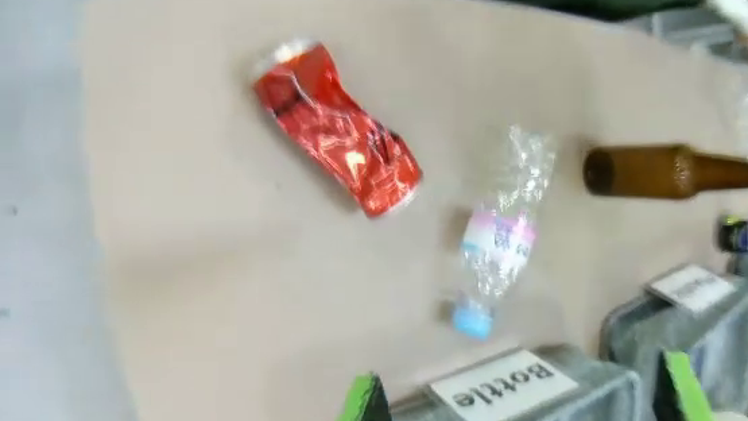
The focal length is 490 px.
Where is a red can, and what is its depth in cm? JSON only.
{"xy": [298, 87], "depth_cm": 28.2}
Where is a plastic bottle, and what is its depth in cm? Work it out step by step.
Location: (499, 239)
Opposite edges: (467, 333), (534, 133)
Apparent size = √((534 - 467)² + (333 - 133)²) = 211 px
Real size ≈ 16.9 cm
Distance from the camera = focal length × real size / apparent size = 490 × 16.9 / 211 = 39.2 cm
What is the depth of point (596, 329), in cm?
52.7
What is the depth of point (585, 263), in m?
0.50
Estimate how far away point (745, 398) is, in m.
0.64
